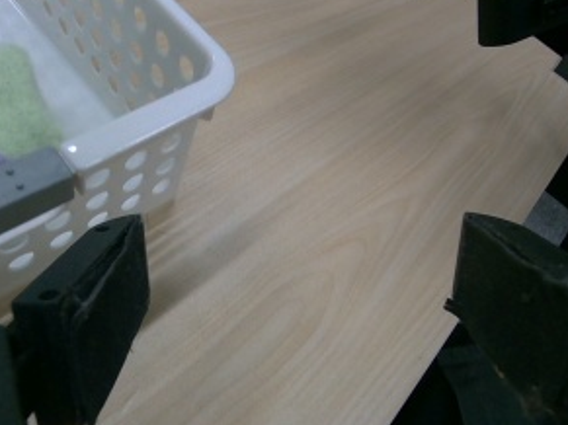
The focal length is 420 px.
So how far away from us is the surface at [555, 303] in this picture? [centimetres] It's about 6.6 cm away.
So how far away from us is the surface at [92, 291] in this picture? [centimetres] It's about 6.9 cm away.
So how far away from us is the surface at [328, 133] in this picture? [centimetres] It's about 26.2 cm away.
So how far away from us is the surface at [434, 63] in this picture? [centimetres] It's about 34.6 cm away.
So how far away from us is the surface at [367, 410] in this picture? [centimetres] It's about 17.9 cm away.
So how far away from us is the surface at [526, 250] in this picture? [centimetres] It's about 7.5 cm away.
